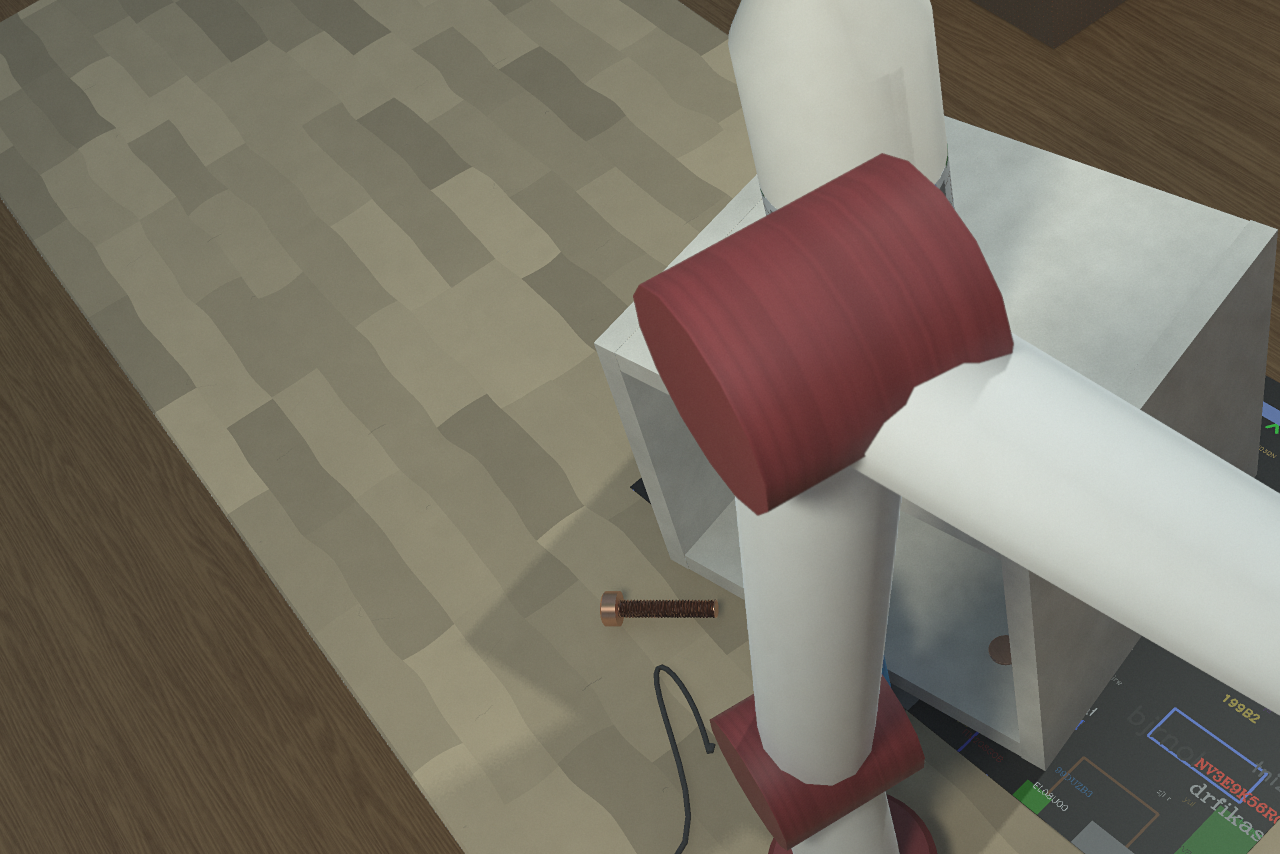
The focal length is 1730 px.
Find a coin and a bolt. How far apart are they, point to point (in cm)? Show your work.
Coin: at (1000, 650), depth ~ 102.5 cm
Bolt: at (651, 608), depth ~ 110.2 cm
Gap across the image ~ 20.7 cm
Depth gap = 110.2 - 102.5 = 7.7 cm
Straight-line distance = sqrt(gap across the image**2 + depth gap**2) = sqrt(20.7**2 + 7.7**2) = 22.1 cm
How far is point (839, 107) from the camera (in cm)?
72.1
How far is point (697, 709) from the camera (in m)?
1.06
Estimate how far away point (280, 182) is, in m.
1.48
